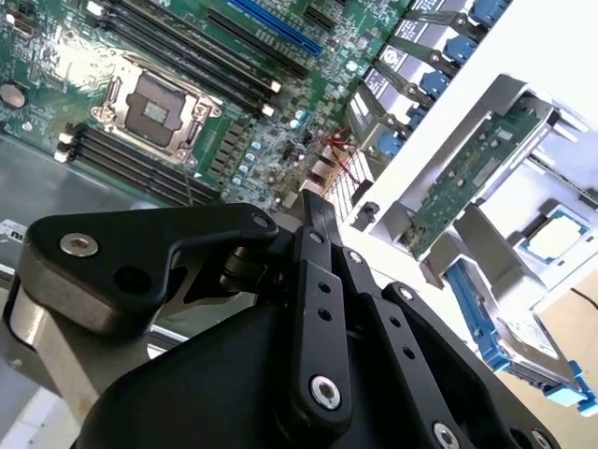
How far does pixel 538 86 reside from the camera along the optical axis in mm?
333

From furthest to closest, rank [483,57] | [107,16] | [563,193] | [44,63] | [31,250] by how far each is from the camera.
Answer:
[563,193]
[44,63]
[107,16]
[483,57]
[31,250]

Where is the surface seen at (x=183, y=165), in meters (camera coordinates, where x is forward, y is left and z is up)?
(0.353, 0.110, 0.056)

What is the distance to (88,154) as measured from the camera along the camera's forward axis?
13.67 inches

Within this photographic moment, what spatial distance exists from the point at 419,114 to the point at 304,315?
0.171 meters

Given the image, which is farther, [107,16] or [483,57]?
[107,16]

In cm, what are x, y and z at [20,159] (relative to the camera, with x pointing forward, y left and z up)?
(32.7, 24.8, 5.7)

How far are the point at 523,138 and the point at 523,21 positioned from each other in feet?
0.470

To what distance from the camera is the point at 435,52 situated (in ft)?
0.663

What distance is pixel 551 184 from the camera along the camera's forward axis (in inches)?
14.80

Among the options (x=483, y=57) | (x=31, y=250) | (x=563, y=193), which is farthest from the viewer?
(x=563, y=193)

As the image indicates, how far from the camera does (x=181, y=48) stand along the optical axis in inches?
11.80

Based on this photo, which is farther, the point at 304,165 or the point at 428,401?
the point at 304,165

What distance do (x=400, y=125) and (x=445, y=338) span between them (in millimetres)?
151

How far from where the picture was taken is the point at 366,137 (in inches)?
9.08

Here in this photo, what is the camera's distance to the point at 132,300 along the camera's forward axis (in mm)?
66

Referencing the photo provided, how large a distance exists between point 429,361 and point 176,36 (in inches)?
11.94

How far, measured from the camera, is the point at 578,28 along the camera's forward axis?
1.016ft

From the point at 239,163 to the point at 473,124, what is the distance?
0.222 m

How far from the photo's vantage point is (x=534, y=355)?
0.315 metres

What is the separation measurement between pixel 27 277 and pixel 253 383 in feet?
0.149

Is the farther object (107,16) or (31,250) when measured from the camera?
(107,16)

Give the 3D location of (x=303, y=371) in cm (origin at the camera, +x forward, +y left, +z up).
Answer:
(6.3, -0.1, -2.5)
